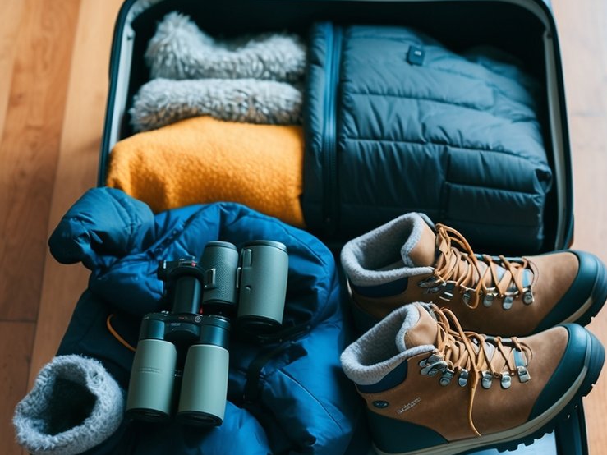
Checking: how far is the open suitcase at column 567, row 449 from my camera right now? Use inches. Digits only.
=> 59.8
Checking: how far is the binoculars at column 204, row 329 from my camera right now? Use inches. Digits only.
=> 55.8
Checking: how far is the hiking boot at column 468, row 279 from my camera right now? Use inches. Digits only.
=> 59.2
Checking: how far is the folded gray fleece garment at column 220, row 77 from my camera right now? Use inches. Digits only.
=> 64.4
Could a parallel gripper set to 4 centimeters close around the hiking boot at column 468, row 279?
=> no
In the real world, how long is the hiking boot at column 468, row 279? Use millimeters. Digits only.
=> 289
